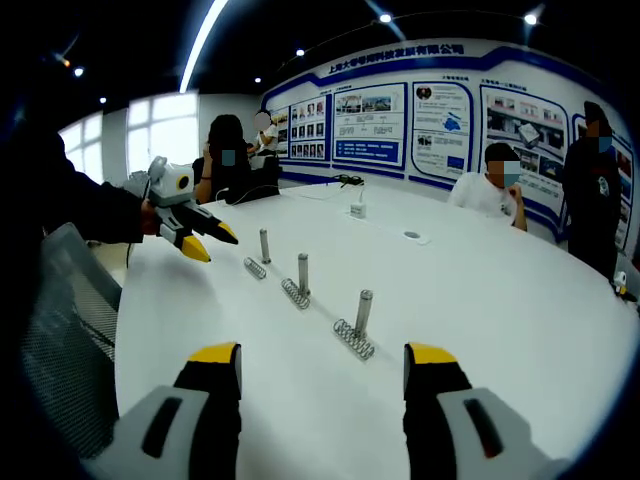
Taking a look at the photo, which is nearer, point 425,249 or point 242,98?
point 425,249

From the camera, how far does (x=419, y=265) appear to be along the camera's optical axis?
0.347 meters

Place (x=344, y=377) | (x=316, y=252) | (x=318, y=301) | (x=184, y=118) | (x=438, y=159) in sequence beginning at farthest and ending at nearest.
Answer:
(x=184, y=118) → (x=438, y=159) → (x=316, y=252) → (x=318, y=301) → (x=344, y=377)

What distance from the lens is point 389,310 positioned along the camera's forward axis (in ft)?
0.801

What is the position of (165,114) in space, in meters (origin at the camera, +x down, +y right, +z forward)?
(-2.800, -3.325, 2.816)

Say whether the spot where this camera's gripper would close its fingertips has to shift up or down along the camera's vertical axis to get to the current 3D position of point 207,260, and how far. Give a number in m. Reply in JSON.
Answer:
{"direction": "up", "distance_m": 0.044}

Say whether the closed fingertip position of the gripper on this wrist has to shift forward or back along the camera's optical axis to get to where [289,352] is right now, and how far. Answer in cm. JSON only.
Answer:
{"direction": "forward", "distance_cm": 6.1}

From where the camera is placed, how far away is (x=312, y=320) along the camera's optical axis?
22.9cm

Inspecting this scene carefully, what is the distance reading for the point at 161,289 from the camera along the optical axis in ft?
0.825

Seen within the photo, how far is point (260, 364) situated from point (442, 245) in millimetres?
436

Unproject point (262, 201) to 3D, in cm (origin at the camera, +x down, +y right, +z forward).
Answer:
(-17.0, -22.5, 74.6)

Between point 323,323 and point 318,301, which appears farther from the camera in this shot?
point 318,301

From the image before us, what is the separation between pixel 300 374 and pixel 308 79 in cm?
394.7

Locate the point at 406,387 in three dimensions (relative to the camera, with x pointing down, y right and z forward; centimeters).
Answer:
(6.3, 3.7, 7.4)

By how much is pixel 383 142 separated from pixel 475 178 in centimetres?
152.6

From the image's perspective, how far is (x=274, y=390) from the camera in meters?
0.146

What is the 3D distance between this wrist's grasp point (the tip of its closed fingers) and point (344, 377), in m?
0.067

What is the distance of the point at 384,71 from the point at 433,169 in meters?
1.370

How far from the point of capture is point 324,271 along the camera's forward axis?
12.76 inches

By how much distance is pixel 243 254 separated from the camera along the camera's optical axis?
0.368 meters

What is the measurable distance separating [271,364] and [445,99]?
7.864ft

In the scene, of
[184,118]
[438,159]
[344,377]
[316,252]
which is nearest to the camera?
[344,377]

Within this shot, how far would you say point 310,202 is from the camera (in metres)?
0.724

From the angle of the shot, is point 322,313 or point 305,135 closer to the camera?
point 322,313

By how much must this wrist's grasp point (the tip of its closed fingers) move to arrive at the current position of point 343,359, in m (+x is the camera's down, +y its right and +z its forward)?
(0.045, 0.015, 0.055)

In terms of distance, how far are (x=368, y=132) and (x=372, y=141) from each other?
135 mm

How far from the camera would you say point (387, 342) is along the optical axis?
19.8cm
